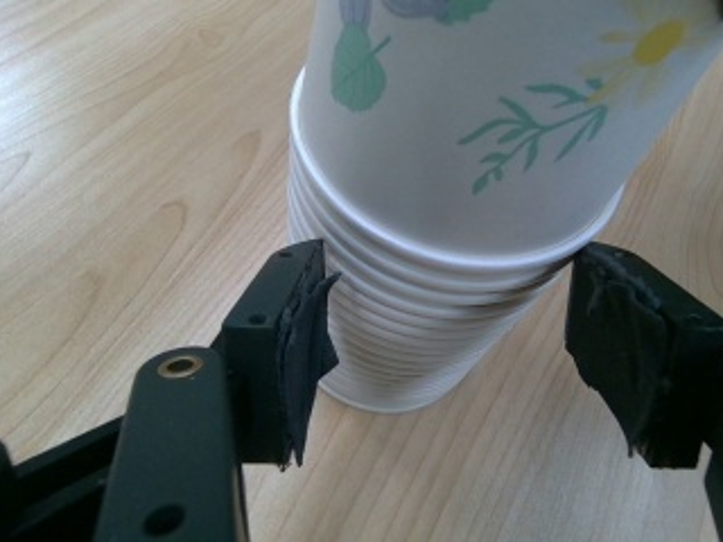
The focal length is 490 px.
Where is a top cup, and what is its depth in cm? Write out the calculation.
Location: (489, 107)
Endpoints: (301, 132), (658, 132)
Span in pixels = 658 - 301 = 357 px
Physical span: about 5.9 cm
Distance from the camera = focal length * physical span / span in pixels = 490 * 5.9 / 357 = 8.1 cm
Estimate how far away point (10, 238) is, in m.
0.180
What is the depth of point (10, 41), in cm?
22.6
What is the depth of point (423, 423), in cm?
17.4
